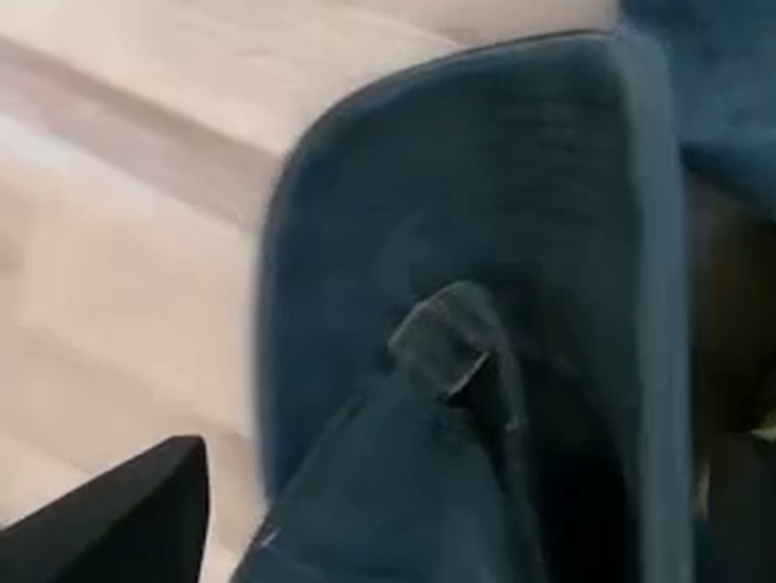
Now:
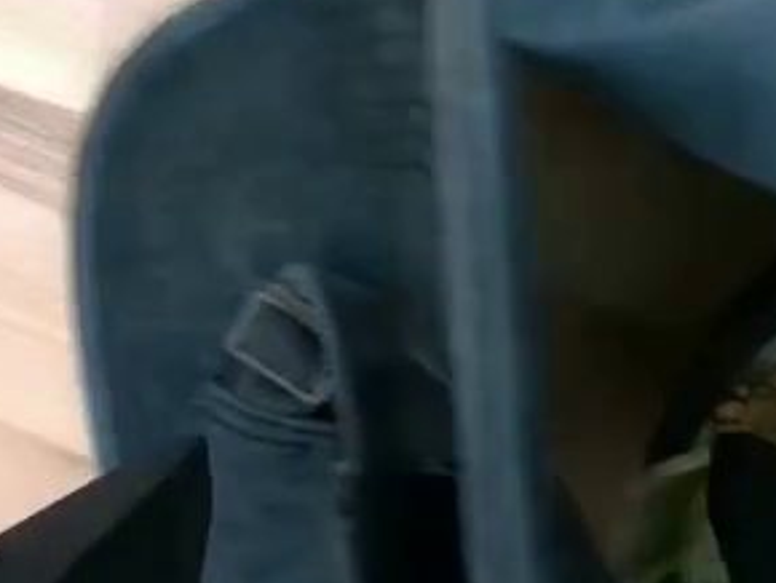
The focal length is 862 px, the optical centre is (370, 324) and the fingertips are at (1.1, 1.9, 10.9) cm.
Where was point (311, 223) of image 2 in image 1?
[460, 253]
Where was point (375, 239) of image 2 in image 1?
[511, 269]
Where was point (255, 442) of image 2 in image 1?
[398, 422]
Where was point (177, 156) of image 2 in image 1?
[358, 194]
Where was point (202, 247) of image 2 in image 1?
[369, 266]
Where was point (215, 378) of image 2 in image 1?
[375, 368]
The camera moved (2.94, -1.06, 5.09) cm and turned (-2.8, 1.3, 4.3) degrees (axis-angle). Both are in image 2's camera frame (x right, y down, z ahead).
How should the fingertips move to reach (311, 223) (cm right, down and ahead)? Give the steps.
Same point in image 1: (460, 253)
Lens distortion: small
Corrected for the turn = (460, 253) rotated by (2.8, -1.3, -4.3) degrees = (434, 205)
Disparity in x = 434 - 311 = 123 px
Pixels from centre = 434 - 370 = 64 px
Depth = (focal length * move right - pixels from centre * move ahead) / disparity = (862 * 2.94 - 64 * 5.09) / 123 = (2534.28 - 325.76) / 123 = 2208.52 / 123 = 18.0 cm
Right of the camera = (x - centre x) * depth / focal length = (311 - 370) * 18.0 / 862 = -1.2 cm
Down from the camera = (y - centre y) * depth / focal length = (223 - 324) * 18.0 / 862 = -2.1 cm
Offset = (right, down, depth) - fingertips = (-1.2, -2.1, 18.0) - (1.1, 1.9, 10.9) = (-2.3, -4.0, 7.1) cm
Between the fingers? no
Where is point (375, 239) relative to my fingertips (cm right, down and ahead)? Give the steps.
Same point in image 1: (511, 269)
Lens distortion: small
Corrected for the turn = (511, 269) rotated by (2.8, -1.3, -4.3) degrees = (486, 217)
Disparity in x = 486 - 375 = 111 px
Pixels from centre = 486 - 370 = 116 px
Depth = (focal length * move right - pixels from centre * move ahead) / disparity = (862 * 2.94 - 116 * 5.09) / 111 = (2534.28 - 590.44) / 111 = 1943.84 / 111 = 17.5 cm
Right of the camera = (x - centre x) * depth / focal length = (375 - 370) * 17.5 / 862 = 0.1 cm
Down from the camera = (y - centre y) * depth / focal length = (239 - 324) * 17.5 / 862 = -1.7 cm
Offset = (right, down, depth) - fingertips = (0.1, -1.7, 17.5) - (1.1, 1.9, 10.9) = (-1.0, -3.6, 6.6) cm
Between the fingers? no
